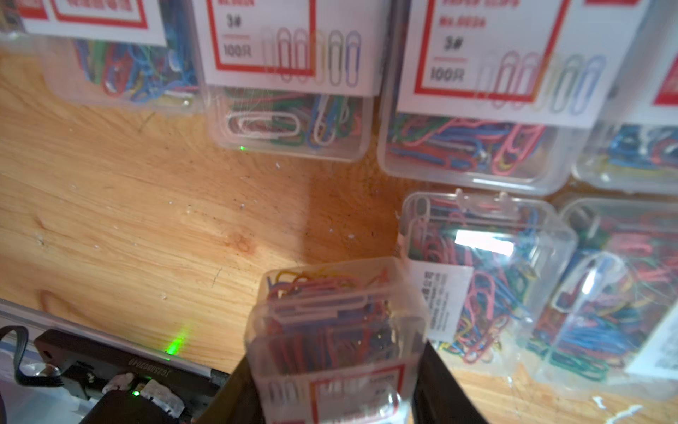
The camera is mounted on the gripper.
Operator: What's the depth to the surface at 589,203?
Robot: 7.4 cm.
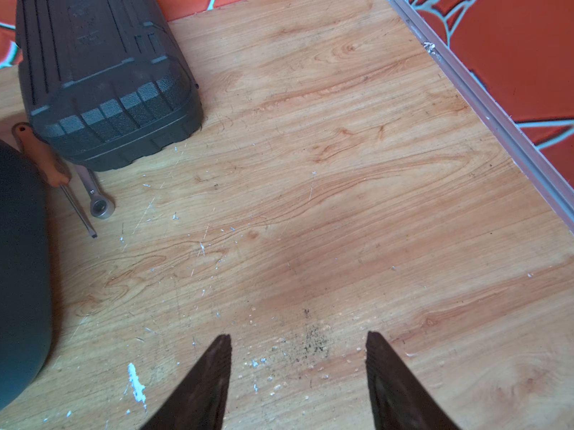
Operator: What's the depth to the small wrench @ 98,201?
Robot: 24.7 cm.
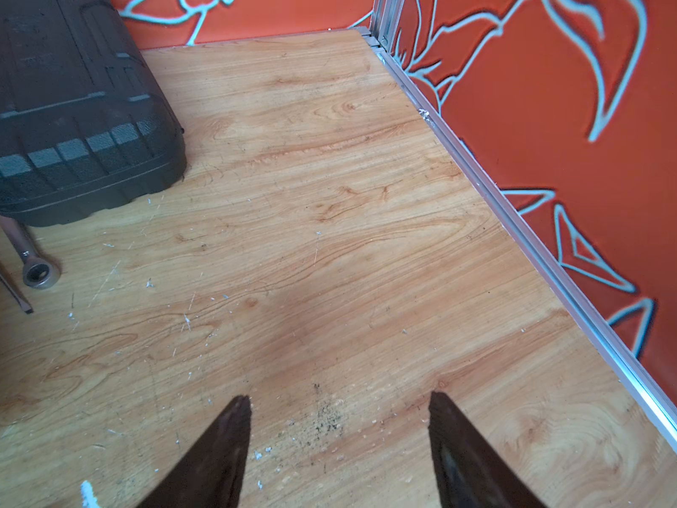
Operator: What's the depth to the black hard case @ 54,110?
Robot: 20.3 cm.
